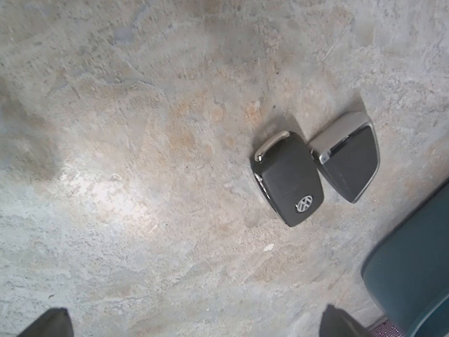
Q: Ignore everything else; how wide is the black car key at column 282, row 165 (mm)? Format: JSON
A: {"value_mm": 34}
